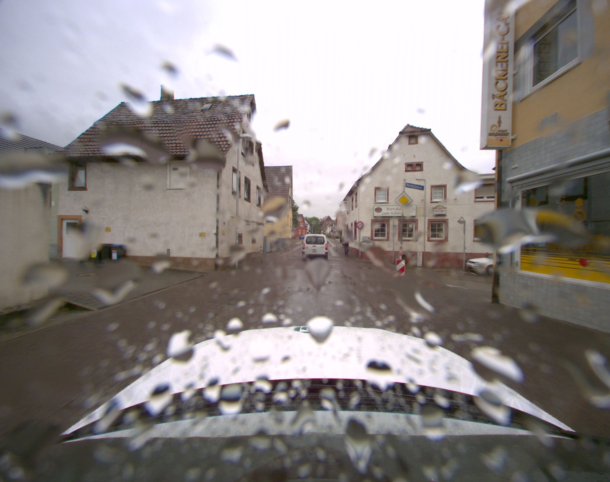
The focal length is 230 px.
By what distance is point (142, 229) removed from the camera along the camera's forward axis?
10.7 meters

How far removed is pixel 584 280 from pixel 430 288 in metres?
3.23

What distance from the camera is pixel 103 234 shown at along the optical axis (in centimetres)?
1088

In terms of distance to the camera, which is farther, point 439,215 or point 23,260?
point 439,215

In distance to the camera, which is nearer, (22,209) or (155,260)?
(22,209)

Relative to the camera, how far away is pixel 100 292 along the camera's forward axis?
5.67m

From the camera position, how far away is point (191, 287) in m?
6.85

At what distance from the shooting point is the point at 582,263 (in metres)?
4.28

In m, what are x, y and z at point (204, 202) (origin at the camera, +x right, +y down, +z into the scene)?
(-4.73, -1.66, 10.32)

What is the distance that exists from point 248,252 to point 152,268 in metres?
4.97

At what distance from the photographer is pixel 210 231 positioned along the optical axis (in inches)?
405

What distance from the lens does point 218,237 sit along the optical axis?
10218 millimetres

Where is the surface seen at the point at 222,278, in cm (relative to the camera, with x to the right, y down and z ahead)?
(-326, 143, 861)

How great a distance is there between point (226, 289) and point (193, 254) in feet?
12.9

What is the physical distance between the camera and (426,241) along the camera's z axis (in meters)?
16.7

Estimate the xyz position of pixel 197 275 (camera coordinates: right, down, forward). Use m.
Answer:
(-4.51, 1.42, 9.17)

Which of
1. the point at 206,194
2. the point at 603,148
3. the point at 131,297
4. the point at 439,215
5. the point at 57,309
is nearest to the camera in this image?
the point at 603,148

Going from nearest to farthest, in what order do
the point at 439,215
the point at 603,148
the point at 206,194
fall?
the point at 603,148, the point at 206,194, the point at 439,215

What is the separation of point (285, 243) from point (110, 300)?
69.4 feet

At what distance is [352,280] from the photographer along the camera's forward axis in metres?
7.59

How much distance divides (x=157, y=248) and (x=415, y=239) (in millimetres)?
16235

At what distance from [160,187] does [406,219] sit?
615 inches

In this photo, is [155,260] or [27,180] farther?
[155,260]
